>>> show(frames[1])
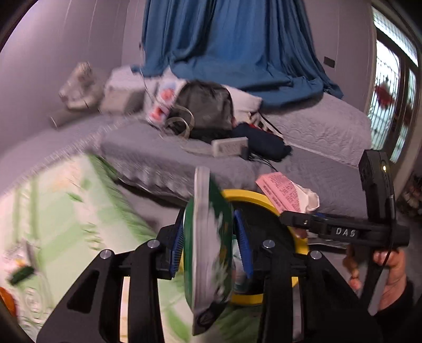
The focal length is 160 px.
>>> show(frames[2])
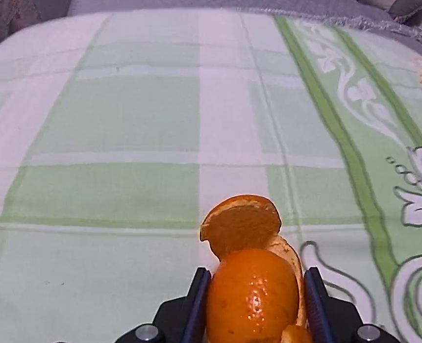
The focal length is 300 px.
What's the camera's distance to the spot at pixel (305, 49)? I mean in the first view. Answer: Approx. 89.8 cm.
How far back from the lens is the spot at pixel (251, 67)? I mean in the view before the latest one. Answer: Approx. 107.8 cm.
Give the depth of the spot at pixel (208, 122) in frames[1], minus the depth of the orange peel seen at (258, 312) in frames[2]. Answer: 81.1 cm.
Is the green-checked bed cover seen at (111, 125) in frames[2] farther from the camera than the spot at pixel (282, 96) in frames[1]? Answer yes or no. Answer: No.
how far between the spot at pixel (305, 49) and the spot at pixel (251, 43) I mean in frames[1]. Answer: Approx. 46.7 cm.
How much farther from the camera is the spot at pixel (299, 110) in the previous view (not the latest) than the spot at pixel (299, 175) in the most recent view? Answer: 80.0 cm.
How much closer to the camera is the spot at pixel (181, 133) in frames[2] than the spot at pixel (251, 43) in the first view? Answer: 82.4 cm.
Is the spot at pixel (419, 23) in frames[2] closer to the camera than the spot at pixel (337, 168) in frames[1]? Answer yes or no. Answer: No.
